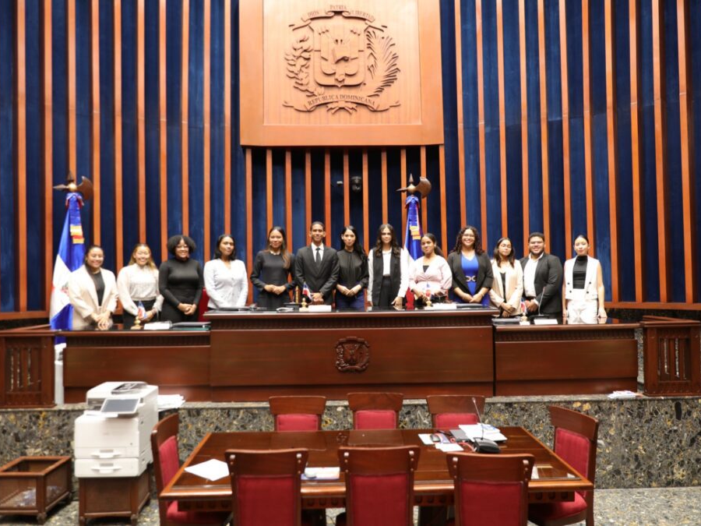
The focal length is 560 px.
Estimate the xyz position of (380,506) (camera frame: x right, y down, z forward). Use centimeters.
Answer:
(13, 104, 240)

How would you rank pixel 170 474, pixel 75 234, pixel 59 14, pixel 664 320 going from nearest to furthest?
1. pixel 170 474
2. pixel 664 320
3. pixel 75 234
4. pixel 59 14

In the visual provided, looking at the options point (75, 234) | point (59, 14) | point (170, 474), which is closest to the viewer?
point (170, 474)

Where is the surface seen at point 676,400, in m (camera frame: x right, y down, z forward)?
(2.45, 1.03, 4.23)

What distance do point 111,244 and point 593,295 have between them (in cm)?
529

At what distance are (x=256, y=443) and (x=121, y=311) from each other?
3919 millimetres

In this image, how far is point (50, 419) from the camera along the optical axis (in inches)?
163

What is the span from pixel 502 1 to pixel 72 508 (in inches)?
282

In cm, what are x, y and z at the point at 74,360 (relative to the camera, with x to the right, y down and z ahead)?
(-211, 75, 433)

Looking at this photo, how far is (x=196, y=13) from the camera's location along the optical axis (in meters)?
7.11

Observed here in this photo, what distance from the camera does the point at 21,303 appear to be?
19.3 feet

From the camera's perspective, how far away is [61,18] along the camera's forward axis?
21.1 feet

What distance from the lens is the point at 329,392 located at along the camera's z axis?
4.36m

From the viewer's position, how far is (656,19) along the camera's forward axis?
626 cm

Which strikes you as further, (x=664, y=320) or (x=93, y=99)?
(x=93, y=99)

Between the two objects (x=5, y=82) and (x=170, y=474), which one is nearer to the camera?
(x=170, y=474)

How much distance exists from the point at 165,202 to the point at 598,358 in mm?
5043

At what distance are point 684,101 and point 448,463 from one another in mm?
5481

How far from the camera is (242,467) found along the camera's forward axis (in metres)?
2.37

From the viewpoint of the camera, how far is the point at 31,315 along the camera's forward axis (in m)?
5.95

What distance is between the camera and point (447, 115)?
7315 millimetres

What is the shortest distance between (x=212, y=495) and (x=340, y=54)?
5921 millimetres

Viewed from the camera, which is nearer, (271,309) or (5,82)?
(271,309)
